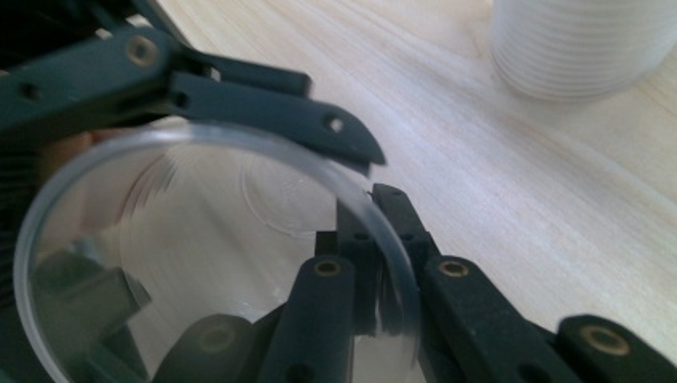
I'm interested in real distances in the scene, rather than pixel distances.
Q1. How far off is pixel 420,260 from pixel 574,284? Roughly is fine. Spell it out.
A1. nine centimetres

Q2. Which is nearer to us in this shot, pixel 286,324 or pixel 574,284?
A2. pixel 286,324

Q3. Camera distance of pixel 588,138? Roughly is fine. Spell it out.
A3. fifteen centimetres

Q4. Would you say pixel 489,201 or pixel 420,260 is farther from the camera?
A4. pixel 489,201

Q5. Please report the distance between the lens and pixel 358,238. Roughly is fine. Spell it out.
A5. eight centimetres

Q6. What is the distance between the camera and pixel 230,262? Roughly is fine. Spell it out.
A6. nineteen centimetres

